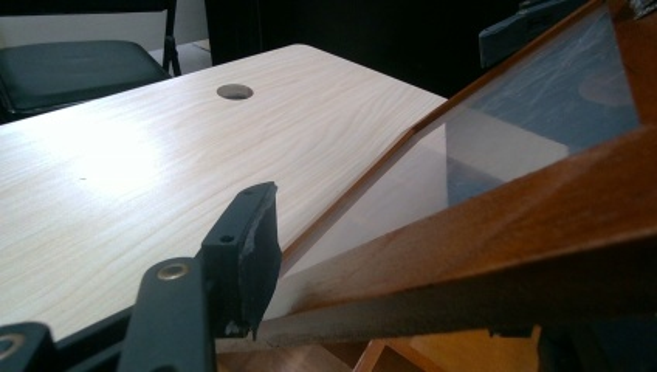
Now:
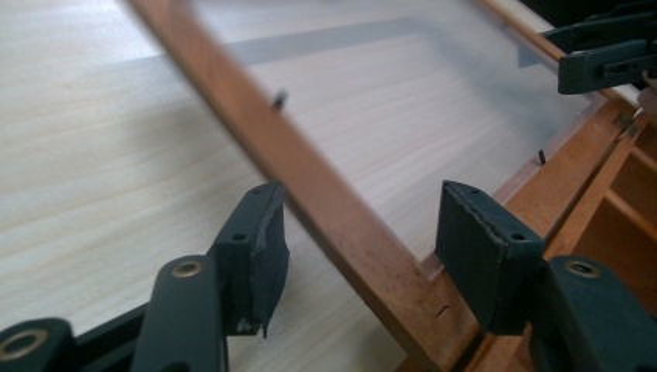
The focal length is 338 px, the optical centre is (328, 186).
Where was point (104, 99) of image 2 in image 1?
[22, 259]
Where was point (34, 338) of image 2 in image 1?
on the gripper
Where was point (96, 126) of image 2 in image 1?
[16, 278]
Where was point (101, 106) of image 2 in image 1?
[19, 264]
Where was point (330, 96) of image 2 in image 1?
[193, 203]
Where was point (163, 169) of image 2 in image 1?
[64, 292]
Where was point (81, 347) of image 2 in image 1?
on the gripper
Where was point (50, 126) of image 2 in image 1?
out of view
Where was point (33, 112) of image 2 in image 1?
out of view
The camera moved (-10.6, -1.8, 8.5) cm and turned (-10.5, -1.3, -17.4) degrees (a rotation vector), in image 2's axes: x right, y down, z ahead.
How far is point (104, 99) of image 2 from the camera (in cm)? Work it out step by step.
In image 1: (22, 259)
Lens distortion: small
Without the rotation = (22, 259) rotated by (10.5, 1.3, 17.4) degrees = (36, 105)
Parallax in x = 36 - 104 = -68 px
Pixels from centre = 36 - 328 = -292 px
Depth = (focal length * move right - pixels from centre * move ahead) / parallax = (338 * (-10.6) - (-292) * 8.5) / (-68) = (-3582.8 - (-2482)) / (-68) = -1100.8 / (-68) = 16.2 cm
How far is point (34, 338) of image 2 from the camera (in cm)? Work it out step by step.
In image 1: it moves with the camera, so can't triangulate
Estimated depth: about 5.0 cm
